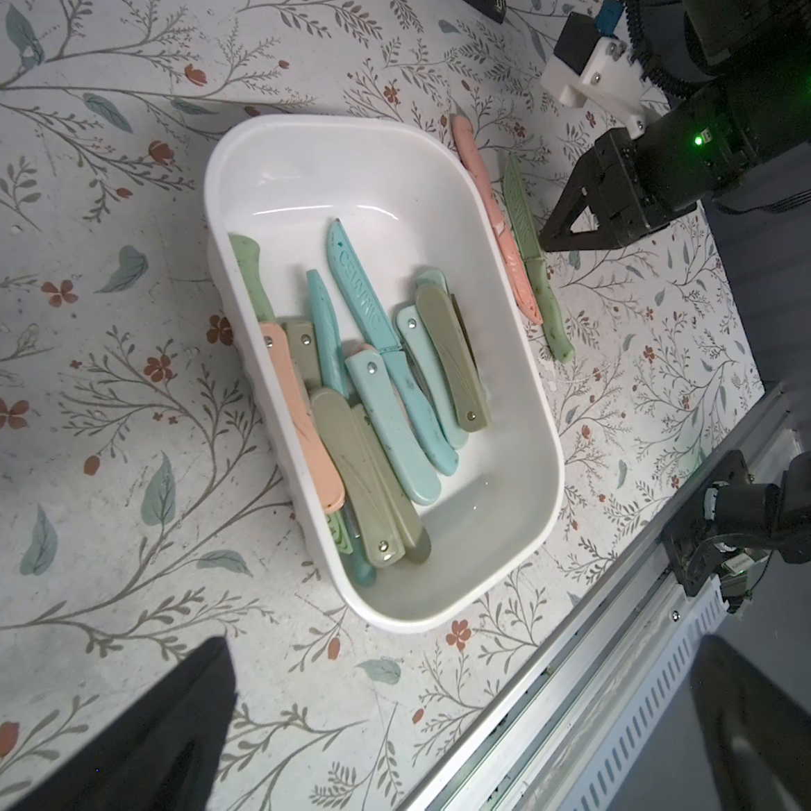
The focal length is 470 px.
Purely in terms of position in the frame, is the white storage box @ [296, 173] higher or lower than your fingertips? higher
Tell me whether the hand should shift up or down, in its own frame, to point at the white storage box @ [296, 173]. up
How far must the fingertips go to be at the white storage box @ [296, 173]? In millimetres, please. 255 millimeters
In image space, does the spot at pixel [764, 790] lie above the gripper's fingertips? no
